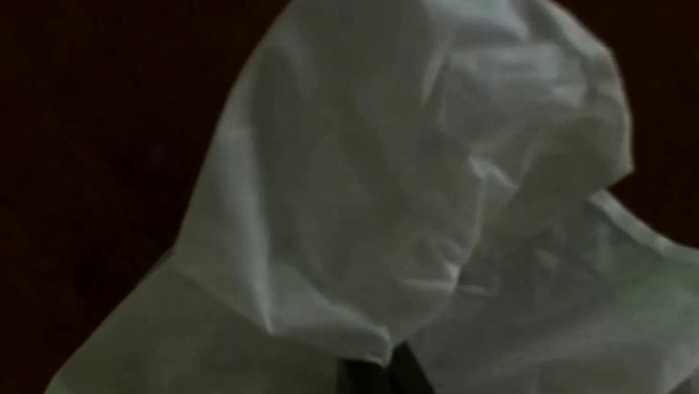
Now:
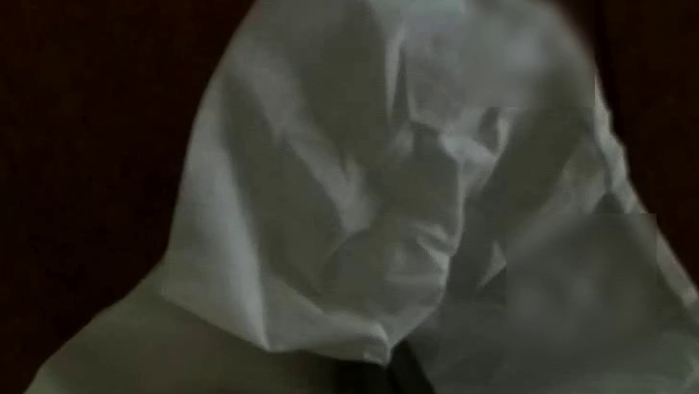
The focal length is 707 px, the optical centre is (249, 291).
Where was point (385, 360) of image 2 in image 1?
on the gripper
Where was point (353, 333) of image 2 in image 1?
moved
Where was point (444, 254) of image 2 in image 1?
moved
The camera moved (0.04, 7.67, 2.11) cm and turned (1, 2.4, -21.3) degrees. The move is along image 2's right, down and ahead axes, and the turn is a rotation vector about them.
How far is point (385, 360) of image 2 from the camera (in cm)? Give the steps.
In image 1: it moves with the camera, so can't triangulate
Estimated depth ≈ 15.1 cm
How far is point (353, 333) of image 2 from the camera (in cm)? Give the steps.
In image 1: it moved, so can't triangulate
Estimated depth ≈ 14.5 cm
